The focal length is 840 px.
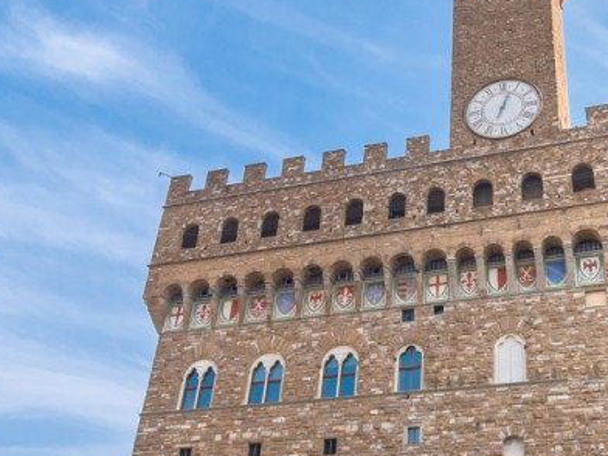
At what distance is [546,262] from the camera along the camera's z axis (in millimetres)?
20608

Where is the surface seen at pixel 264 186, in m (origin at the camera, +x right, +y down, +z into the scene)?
(-1.13, -1.23, 25.61)

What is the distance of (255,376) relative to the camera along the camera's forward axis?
2255 centimetres

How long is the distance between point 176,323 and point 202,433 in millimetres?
3653

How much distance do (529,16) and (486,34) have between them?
144 cm

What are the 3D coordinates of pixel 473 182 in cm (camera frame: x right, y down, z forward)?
(464, -123, 2244)

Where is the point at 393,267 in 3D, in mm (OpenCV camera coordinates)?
(2423, 1069, 22273)

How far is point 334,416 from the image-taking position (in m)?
20.7

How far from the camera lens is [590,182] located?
2116 cm

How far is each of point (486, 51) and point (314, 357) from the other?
1073 centimetres

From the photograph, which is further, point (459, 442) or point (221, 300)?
point (221, 300)

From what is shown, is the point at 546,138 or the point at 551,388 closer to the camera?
the point at 551,388

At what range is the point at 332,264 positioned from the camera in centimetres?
2293

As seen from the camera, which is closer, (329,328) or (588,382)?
(588,382)

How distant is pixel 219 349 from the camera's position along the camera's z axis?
23374 mm

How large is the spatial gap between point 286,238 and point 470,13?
31.3 feet

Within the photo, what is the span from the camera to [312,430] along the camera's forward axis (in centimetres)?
2079

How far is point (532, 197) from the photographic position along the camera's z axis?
21.5 metres

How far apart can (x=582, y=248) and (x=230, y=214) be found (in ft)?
34.6

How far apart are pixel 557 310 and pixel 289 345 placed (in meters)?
7.18

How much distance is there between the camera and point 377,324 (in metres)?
21.7
